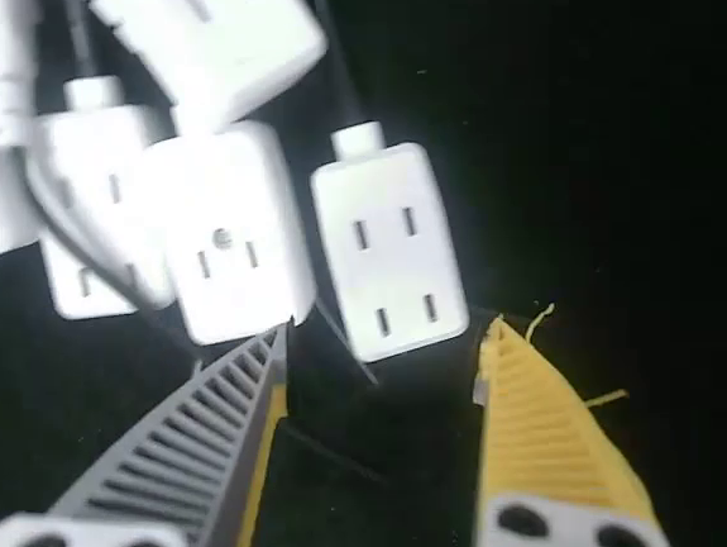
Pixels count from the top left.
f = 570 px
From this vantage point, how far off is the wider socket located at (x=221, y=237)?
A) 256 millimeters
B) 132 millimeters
B

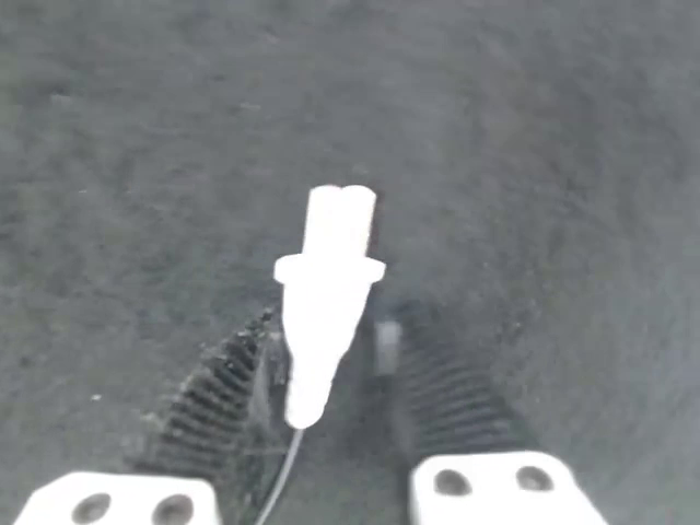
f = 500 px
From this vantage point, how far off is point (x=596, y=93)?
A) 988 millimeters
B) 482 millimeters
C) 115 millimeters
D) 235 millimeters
C

